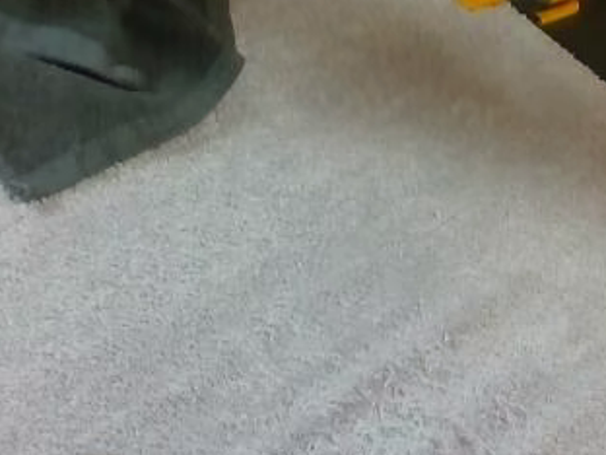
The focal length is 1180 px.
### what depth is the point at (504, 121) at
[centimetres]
67.5

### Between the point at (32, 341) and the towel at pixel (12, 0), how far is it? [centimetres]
17.2

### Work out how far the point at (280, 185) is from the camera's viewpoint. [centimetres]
57.7

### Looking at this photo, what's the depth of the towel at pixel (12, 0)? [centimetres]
56.0

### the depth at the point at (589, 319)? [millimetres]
584

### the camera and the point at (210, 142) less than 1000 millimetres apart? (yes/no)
Yes.

